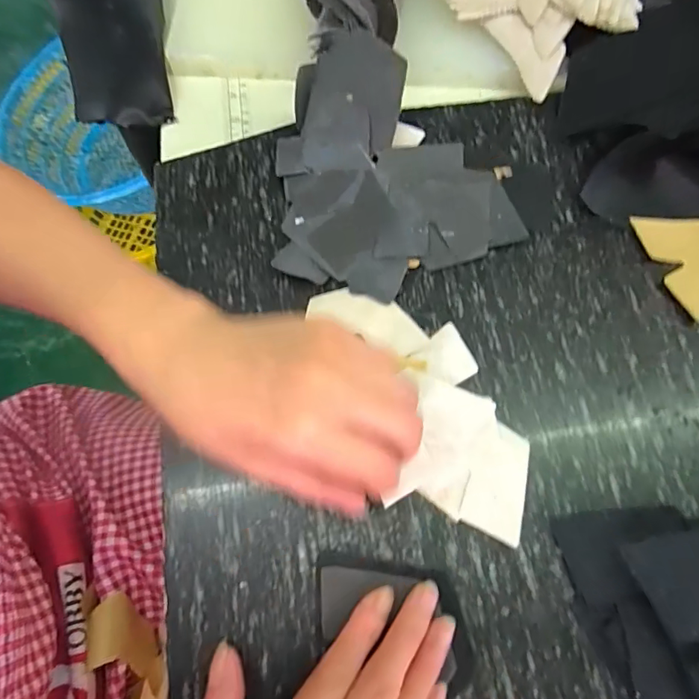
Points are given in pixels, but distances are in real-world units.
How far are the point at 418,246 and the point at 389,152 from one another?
3.05 inches

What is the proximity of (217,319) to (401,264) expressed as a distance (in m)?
0.133

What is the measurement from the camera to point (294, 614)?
23.7 centimetres

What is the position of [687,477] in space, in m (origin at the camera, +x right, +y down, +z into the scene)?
(0.193, 0.073, 0.252)

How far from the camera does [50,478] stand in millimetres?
373

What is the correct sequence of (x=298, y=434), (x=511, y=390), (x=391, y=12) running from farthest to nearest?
(x=391, y=12) > (x=511, y=390) > (x=298, y=434)

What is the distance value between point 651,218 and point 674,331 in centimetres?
8.4

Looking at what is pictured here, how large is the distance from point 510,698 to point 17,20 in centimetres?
225.2

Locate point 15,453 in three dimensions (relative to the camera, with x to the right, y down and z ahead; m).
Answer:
(-0.258, 0.081, 0.378)

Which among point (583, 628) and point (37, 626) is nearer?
point (583, 628)

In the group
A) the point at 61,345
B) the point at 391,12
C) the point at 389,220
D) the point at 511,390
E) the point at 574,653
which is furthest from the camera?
the point at 61,345

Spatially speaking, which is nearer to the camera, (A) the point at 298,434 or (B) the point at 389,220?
(A) the point at 298,434

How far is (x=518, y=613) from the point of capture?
23.2 centimetres

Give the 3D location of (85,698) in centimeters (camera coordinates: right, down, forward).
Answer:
(-17.0, 22.7, 30.6)

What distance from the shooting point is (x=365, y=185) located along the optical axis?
0.326 metres

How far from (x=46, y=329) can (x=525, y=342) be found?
1214 millimetres

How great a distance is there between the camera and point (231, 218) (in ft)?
1.084

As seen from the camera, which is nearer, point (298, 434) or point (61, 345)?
point (298, 434)

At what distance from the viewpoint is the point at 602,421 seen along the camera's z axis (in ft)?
0.883

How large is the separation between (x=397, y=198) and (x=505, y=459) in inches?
7.26

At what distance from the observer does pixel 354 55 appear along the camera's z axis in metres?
0.320

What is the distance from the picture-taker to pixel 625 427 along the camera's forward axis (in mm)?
267

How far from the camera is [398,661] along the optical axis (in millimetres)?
207
